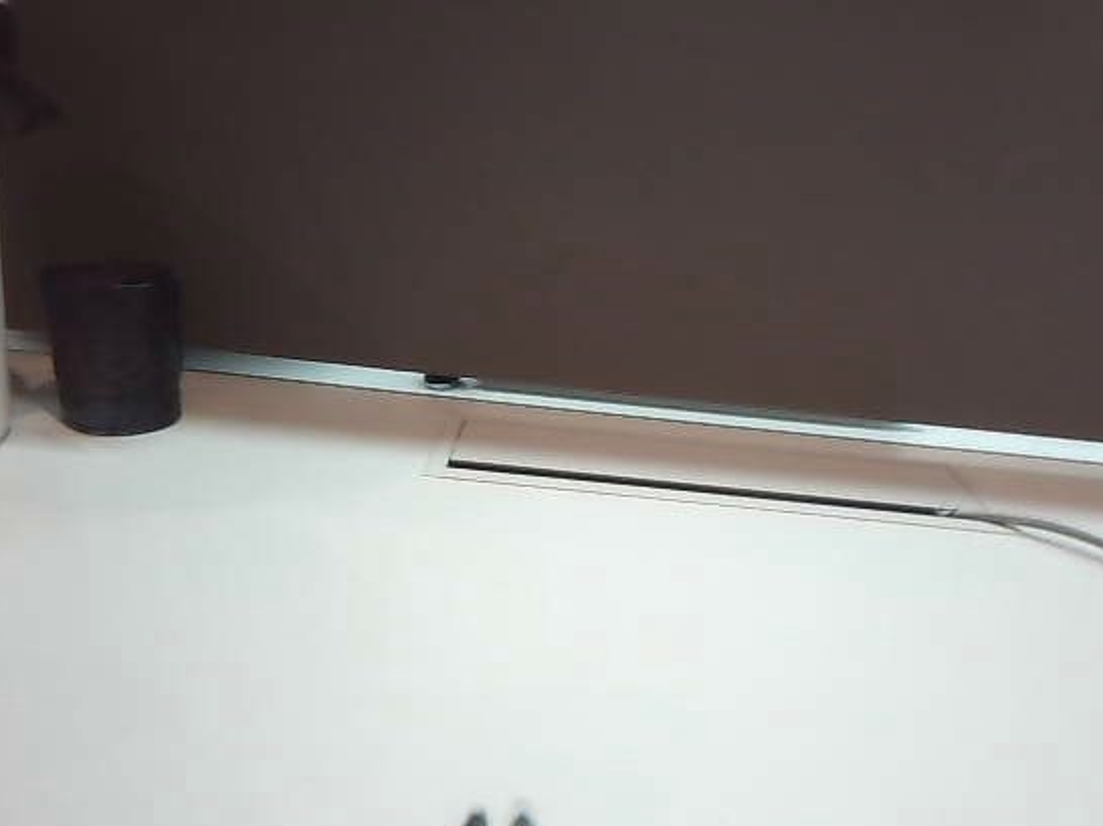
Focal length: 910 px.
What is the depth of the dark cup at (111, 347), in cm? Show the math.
Actual size ≈ 11.1 cm
Opposite edges: (111, 263), (111, 433)
Size in pixels = 433 − 263 = 170 px
Depth = focal length × actual size ÷ size in pixels = 910 × 11.1 ÷ 170 = 59.4 cm
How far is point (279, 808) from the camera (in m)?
0.330
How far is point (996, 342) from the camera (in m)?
0.702
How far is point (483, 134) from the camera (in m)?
0.642
